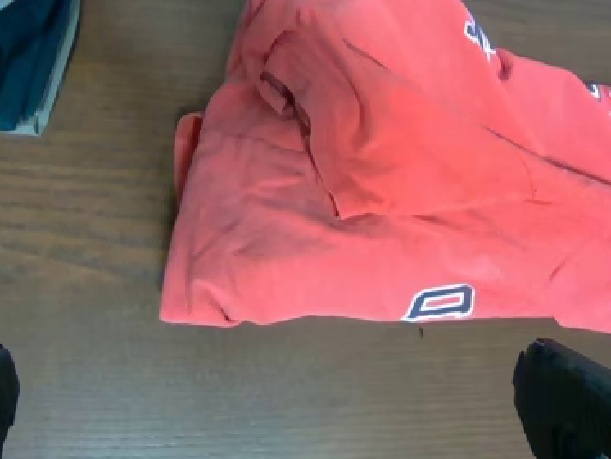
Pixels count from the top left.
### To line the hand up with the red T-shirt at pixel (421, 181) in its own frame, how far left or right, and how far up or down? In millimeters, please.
Move 93 mm to the right and 70 mm down.

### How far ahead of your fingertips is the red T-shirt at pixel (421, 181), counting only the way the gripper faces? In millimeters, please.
219 mm from the fingertips.

